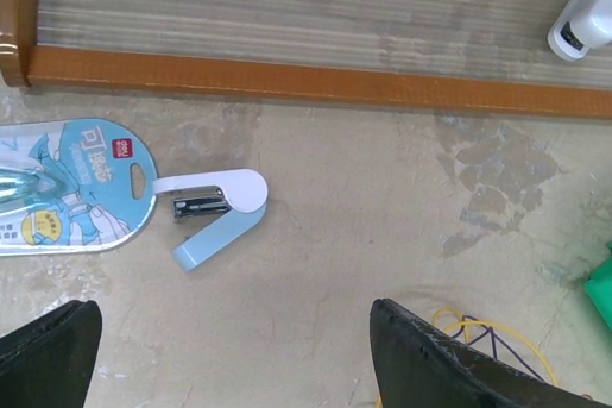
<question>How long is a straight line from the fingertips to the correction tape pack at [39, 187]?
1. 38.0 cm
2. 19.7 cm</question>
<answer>2</answer>
